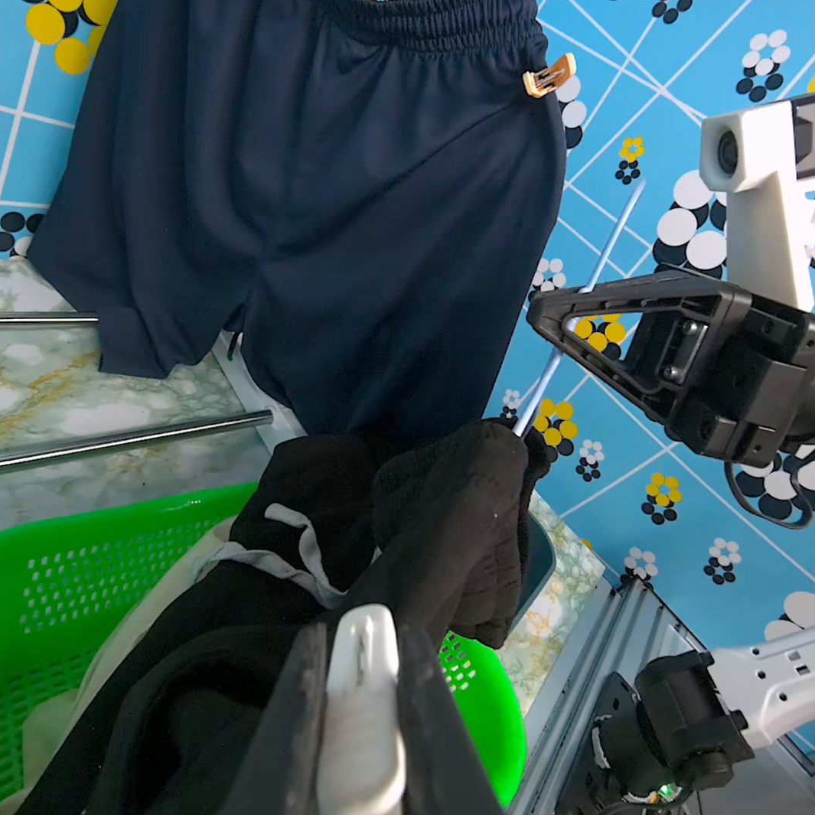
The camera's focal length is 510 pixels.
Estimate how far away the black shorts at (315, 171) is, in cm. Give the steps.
Real span ≈ 45.0 cm
Edge pixels: (83, 101), (545, 240)
Apparent span = √((545 - 83)² + (240 - 101)²) = 482 px
Distance = focal length · real span / apparent span = 510 · 45.0 / 482 = 47.6 cm
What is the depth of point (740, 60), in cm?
63.6
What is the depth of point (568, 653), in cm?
62.1
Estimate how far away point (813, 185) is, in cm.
21.2
